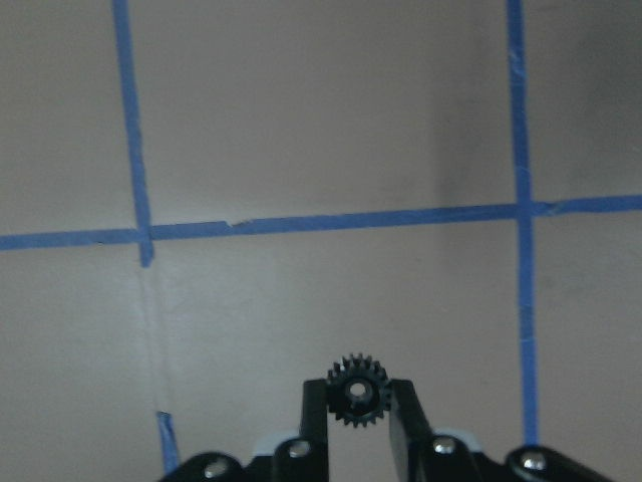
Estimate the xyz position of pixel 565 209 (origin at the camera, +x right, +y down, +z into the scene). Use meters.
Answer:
(0.151, -0.018, 0.294)

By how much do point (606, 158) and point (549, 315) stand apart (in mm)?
106

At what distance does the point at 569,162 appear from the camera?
291 millimetres

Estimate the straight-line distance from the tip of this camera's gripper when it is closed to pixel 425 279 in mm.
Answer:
155

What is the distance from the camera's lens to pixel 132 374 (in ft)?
1.03

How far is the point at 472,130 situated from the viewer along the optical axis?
29.1 centimetres

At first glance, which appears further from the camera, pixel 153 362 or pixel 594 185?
pixel 153 362

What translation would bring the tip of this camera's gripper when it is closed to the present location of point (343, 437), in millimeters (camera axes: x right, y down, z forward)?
(0, 76, 156)

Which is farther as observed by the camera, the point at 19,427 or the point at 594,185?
the point at 19,427

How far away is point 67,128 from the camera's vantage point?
0.980 ft

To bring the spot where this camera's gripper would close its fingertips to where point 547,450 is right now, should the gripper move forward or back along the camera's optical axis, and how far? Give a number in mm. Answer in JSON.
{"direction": "back", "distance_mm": 52}

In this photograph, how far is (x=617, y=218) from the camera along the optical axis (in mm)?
293

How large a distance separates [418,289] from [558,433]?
0.14 meters

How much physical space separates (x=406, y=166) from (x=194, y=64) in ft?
0.49

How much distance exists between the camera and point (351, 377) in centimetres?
15.5

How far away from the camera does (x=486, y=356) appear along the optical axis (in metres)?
0.31

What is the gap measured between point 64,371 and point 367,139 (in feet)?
0.85

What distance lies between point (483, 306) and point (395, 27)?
185 millimetres

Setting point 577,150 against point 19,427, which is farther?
point 19,427

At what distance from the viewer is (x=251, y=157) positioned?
297 mm

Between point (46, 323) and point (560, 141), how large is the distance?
1.172 feet

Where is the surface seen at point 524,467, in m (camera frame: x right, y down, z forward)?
(0.044, 0.051, 0.103)

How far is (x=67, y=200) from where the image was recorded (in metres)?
0.30

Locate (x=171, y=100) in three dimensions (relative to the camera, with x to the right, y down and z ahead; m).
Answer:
(-0.099, -0.087, 0.295)

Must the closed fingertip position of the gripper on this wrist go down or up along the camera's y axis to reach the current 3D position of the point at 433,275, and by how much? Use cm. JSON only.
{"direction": "up", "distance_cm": 3.6}
